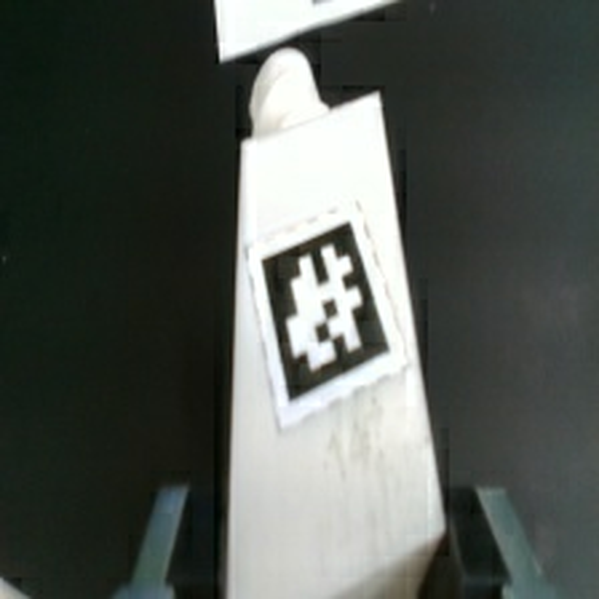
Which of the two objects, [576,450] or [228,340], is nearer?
[576,450]

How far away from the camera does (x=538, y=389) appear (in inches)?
5.75

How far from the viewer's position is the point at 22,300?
0.181m

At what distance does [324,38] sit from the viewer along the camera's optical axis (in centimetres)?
21.8

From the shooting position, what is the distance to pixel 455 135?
188 millimetres

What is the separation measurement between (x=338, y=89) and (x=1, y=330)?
15.9cm

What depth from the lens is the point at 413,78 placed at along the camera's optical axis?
0.663 feet

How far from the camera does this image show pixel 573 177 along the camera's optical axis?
0.570 feet

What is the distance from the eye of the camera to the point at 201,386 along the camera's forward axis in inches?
6.25

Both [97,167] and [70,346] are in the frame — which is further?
[97,167]

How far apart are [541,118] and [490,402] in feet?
0.281

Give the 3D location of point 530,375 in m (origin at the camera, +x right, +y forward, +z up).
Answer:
(0.079, 0.148, -0.016)

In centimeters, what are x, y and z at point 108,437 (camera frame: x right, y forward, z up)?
(-7.2, 15.6, -2.9)

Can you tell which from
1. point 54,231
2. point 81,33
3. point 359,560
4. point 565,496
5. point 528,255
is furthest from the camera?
point 81,33

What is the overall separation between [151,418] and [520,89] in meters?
0.177

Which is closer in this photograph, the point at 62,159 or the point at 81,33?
the point at 62,159

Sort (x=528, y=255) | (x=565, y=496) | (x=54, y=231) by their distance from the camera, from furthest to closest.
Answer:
(x=54, y=231) → (x=528, y=255) → (x=565, y=496)

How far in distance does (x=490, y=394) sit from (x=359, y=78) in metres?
0.105

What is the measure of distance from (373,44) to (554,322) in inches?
4.41

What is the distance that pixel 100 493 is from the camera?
0.488 feet

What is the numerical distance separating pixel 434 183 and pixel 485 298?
0.120ft

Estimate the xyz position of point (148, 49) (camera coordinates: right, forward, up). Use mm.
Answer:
(-84, 230, 75)

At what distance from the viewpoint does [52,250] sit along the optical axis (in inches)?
7.44
